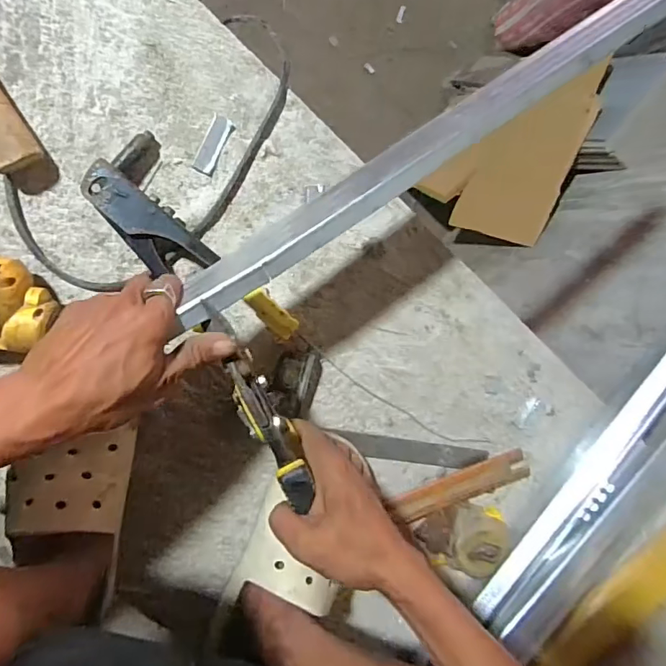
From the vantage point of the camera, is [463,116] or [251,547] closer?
[463,116]

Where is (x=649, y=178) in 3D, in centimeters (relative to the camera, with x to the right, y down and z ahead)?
(68.2, -34.6, 107.7)

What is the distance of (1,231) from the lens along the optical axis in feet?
1.335

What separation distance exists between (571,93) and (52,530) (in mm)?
1336

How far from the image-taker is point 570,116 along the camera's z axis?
1174mm

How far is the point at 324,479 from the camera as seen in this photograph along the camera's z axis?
1.249 ft

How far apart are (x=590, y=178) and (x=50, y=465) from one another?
1.355 metres

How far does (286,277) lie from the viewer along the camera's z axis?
1.603 ft

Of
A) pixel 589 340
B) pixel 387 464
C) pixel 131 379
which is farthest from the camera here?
pixel 589 340

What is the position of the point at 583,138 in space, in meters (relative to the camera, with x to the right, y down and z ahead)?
(0.627, -0.502, 1.219)

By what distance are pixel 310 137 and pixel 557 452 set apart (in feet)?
1.477

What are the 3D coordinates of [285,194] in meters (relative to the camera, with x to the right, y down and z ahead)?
(-0.050, -0.142, 0.463)

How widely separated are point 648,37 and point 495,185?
2.269 ft

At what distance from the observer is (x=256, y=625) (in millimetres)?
469

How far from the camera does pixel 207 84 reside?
426 millimetres

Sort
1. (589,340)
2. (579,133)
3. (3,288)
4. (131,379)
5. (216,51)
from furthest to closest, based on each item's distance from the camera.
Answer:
1. (579,133)
2. (589,340)
3. (216,51)
4. (3,288)
5. (131,379)

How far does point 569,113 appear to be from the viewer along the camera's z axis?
1170 millimetres

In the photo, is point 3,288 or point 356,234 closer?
point 3,288

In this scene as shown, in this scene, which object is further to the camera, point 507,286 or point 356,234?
point 507,286

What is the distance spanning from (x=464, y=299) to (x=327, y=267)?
0.155 meters

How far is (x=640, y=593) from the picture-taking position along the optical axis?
0.578m

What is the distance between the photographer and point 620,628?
22.35 inches

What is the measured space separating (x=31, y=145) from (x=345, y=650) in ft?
1.584
